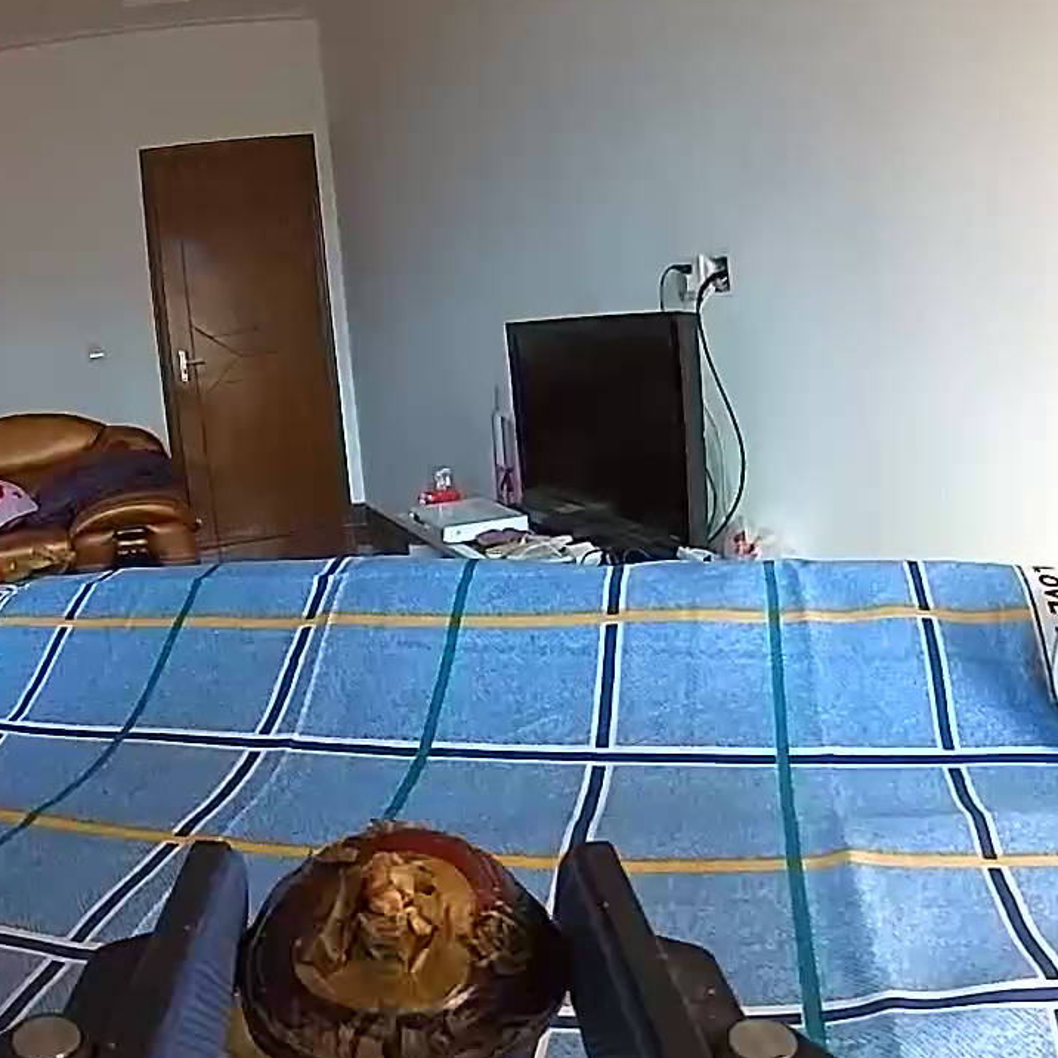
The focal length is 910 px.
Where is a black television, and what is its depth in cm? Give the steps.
Location: (609, 389)
Endpoints: (602, 315), (613, 515)
Span in pixels = sqrt((613 - 602)**2 + (515 - 315)**2) = 200 px
True span ~ 42.0 cm
Depth = focal length * true span / span in pixels = 910 * 42.0 / 200 = 191.1 cm
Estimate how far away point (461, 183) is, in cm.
273.5
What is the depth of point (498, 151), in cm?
242.1
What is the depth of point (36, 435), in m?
3.722
